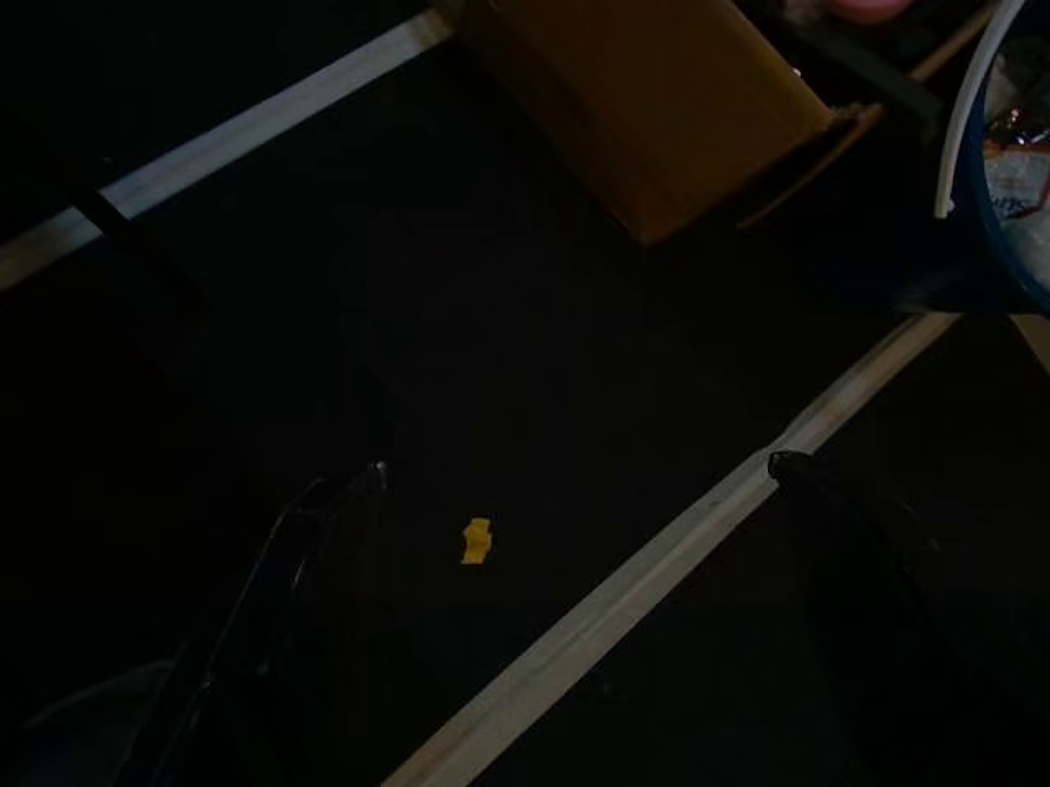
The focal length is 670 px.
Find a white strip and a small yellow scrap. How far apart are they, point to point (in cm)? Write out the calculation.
White strip: at (522, 692), depth ≈ 54.8 cm
Small yellow scrap: at (479, 540), depth ≈ 55.6 cm
Offset in the image plane ≈ 13.0 cm
Depth offset = 55.6 − 54.8 = 0.8 cm
Total distance = √(offset in the image plane² + depth offset²) = √(13.0² + 0.8²) = 13.0 cm
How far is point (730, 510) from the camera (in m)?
0.617
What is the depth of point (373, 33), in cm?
59.6
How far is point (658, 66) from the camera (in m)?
0.433
